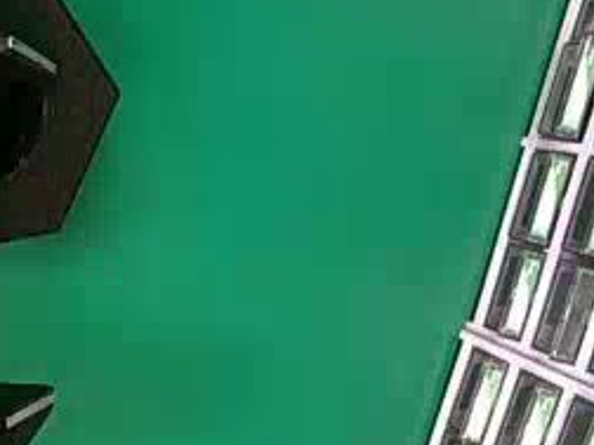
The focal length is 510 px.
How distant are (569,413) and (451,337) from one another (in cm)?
10.2

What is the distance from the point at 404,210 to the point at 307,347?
12.1cm

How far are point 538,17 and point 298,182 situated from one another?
9.48 inches

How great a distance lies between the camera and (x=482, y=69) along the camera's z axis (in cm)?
38.1

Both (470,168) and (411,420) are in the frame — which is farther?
(411,420)

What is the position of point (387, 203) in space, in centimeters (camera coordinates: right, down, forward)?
(6.4, -1.3, 36.6)

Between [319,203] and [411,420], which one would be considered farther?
[411,420]

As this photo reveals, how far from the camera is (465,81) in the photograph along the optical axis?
14.75 inches

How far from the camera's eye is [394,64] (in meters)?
0.341

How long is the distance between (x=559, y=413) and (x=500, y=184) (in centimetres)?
17.9

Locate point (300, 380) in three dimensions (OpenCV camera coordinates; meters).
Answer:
(0.002, 0.114, 0.364)

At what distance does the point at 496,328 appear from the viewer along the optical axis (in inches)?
16.47

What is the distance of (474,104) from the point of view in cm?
38.6

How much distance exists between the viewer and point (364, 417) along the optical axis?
402mm

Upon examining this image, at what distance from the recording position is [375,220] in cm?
36.4

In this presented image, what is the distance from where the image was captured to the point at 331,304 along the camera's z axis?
1.187ft
